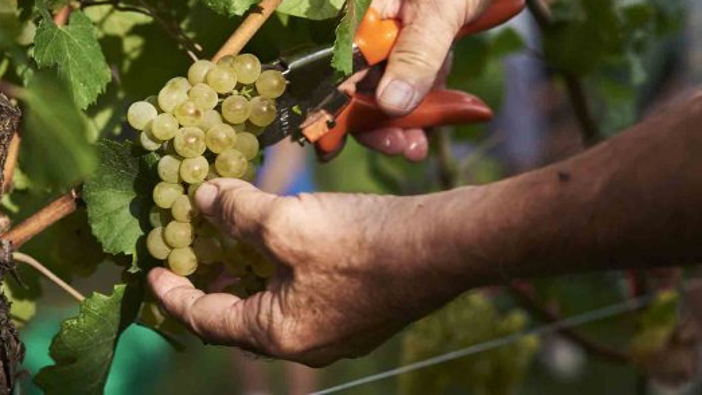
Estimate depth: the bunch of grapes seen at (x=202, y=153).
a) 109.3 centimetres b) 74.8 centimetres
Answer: a
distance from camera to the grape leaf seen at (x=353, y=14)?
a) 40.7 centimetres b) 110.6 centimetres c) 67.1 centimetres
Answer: b
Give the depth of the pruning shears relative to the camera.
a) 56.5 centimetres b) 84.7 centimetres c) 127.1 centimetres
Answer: c
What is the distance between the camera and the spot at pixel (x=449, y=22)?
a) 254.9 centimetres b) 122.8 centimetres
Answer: b
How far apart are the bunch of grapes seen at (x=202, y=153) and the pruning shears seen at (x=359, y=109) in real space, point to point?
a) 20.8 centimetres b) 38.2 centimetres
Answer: a
